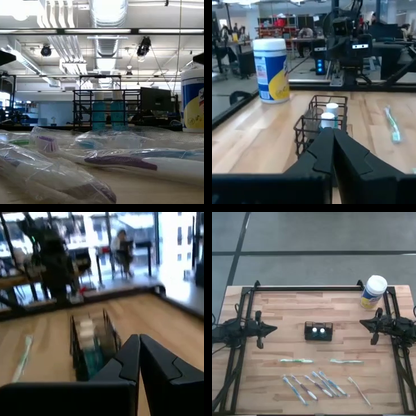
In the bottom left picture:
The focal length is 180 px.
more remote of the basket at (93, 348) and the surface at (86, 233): the surface at (86, 233)
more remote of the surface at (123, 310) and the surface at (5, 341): the surface at (123, 310)
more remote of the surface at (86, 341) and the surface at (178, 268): the surface at (178, 268)
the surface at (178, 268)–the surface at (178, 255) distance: 0.4 meters
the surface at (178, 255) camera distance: 4.2 meters
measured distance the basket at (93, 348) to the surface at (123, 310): 0.4 meters
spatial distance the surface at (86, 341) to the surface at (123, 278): 3.8 meters
